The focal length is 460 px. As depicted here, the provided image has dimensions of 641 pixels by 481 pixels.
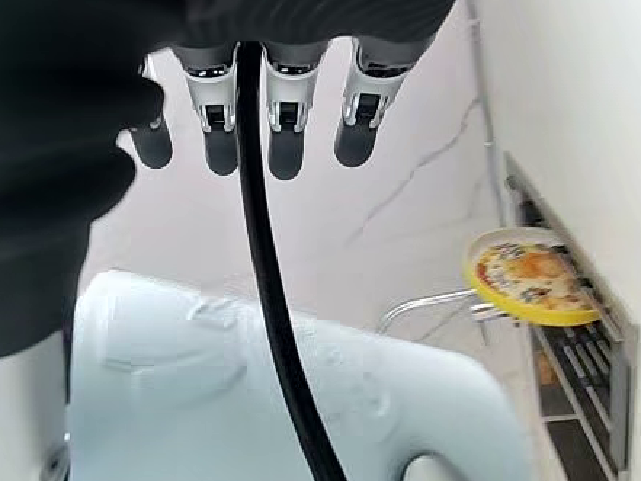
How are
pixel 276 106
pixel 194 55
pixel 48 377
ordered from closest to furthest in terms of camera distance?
pixel 48 377 < pixel 194 55 < pixel 276 106

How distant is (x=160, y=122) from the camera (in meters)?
0.175

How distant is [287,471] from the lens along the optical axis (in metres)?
0.167

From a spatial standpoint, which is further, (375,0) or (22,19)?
(375,0)

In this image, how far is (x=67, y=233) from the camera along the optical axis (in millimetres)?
61

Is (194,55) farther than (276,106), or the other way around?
(276,106)

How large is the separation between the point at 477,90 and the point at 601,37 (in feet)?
1.350

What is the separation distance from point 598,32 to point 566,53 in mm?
96

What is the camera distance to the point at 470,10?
2.518 ft

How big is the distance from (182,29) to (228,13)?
1.1cm

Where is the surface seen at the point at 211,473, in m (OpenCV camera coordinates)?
(-0.039, 0.083, 0.163)

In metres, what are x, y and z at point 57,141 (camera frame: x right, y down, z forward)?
(-0.032, -0.012, 0.052)

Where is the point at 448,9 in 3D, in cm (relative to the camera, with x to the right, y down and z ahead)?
(2.5, -4.6, 9.5)

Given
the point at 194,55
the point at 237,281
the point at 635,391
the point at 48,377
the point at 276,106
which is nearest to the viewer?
the point at 48,377

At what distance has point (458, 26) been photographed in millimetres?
783

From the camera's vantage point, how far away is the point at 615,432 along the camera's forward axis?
624 millimetres

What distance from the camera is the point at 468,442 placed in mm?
192

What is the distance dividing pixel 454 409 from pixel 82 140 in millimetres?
183

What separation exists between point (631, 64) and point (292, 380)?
16.42 inches

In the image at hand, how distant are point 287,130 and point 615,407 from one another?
1.951 ft

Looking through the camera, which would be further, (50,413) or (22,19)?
(50,413)

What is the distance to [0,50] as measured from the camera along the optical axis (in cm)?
4.3

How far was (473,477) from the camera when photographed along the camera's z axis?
7.30 inches
